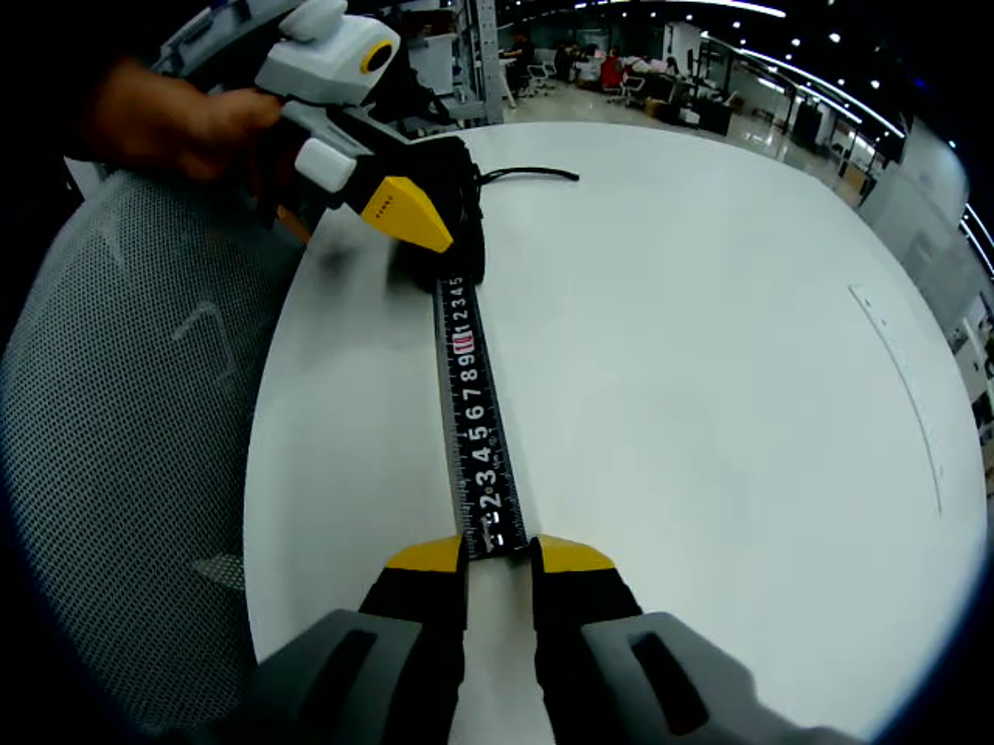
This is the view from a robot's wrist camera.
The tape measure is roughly 24 millimeters across.
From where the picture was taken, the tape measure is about 122 millimeters away.
